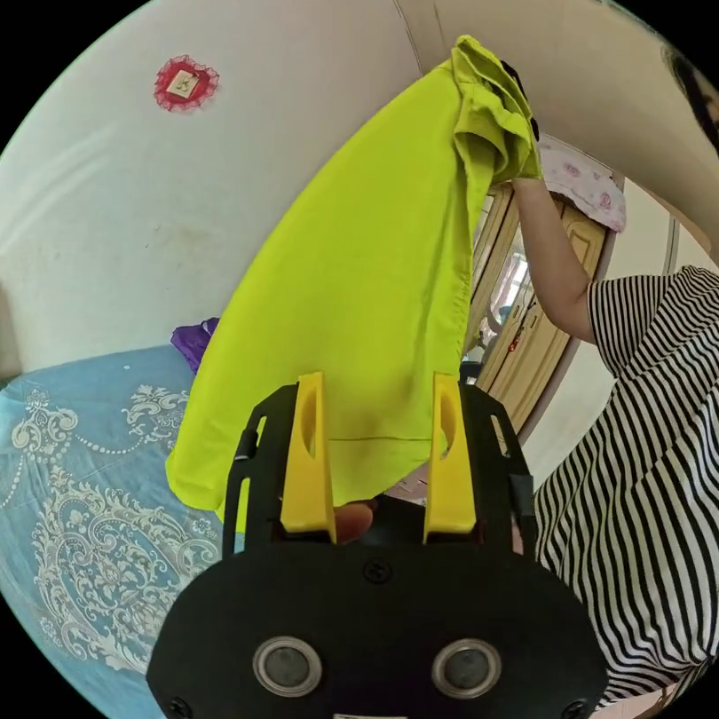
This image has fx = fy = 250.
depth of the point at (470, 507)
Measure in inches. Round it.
The point at (470, 507) appears at a camera distance of 2 in.
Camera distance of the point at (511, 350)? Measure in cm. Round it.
Along the camera's viewing axis, the point at (511, 350) is 165 cm out.
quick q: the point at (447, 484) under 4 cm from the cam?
No.
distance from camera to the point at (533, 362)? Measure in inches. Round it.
From where the picture was taken, the point at (533, 362) is about 63 in away.
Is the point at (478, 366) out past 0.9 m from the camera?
Yes.
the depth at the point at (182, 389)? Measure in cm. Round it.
Along the camera's viewing axis, the point at (182, 389) is 84 cm out.
